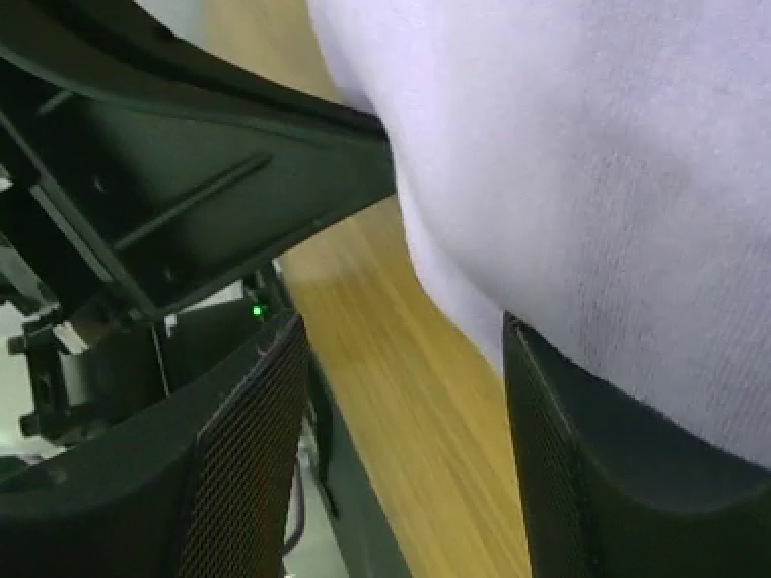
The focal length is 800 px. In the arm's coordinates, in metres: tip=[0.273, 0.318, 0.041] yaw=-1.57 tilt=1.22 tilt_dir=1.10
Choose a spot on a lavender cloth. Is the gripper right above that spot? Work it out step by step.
Lavender cloth: at (703, 13)
Going straight down, the gripper lands at: (500, 303)
Gap right in the picture ~ 0.040 m
Gap up in the picture ~ 0.062 m
Picture right, in the arm's axes = (cos(yaw), sin(yaw)) = (cos(-1.57), sin(-1.57)) = (0.001, -1.000)
Picture up, in the arm's axes = (-sin(yaw), cos(yaw)) = (1.000, 0.001)
Move = gap right * picture right + gap up * picture up = 0.040 * (0.001, -1.000) + 0.062 * (1.000, 0.001) = (0.062, -0.040) m
New position = tip + move = (0.273, 0.318) + (0.062, -0.040) = (0.335, 0.278) m
Distance to move = sqrt(0.062**2 + (-0.040)**2) = 0.074 m
Lined up (within 0.02 m)? 0.074 >= 0.02, so no
